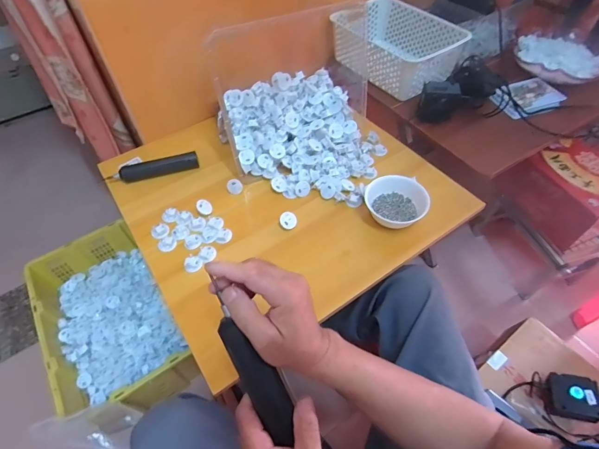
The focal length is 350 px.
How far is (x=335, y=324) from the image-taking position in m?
0.764

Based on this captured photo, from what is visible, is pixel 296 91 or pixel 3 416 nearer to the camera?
pixel 296 91

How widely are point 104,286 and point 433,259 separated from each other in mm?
999

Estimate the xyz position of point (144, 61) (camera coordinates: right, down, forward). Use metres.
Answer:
(-0.350, -0.367, 0.798)

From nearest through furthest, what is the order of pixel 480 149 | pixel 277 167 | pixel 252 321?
pixel 252 321, pixel 277 167, pixel 480 149

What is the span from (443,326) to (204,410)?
39.0 centimetres

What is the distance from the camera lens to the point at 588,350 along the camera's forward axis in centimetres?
102.2

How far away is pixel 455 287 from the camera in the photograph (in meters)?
1.146

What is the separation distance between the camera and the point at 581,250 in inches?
38.77

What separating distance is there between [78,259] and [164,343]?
40.1cm

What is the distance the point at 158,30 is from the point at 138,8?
52mm

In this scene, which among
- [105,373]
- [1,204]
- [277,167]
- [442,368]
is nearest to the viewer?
[442,368]

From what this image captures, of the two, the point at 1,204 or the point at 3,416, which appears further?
the point at 1,204

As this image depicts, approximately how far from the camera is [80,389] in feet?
2.681

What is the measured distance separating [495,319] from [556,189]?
1.370 ft

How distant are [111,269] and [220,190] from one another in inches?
19.73

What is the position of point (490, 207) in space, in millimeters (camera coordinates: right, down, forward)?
(645, -59, 1192)

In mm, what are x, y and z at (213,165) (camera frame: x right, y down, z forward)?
(-191, -132, 789)

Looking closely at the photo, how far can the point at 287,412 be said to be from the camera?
0.351 meters

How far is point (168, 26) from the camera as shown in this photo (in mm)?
776

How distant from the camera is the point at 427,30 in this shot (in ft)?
2.916

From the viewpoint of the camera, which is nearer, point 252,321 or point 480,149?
point 252,321

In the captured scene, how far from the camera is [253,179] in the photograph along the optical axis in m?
0.745
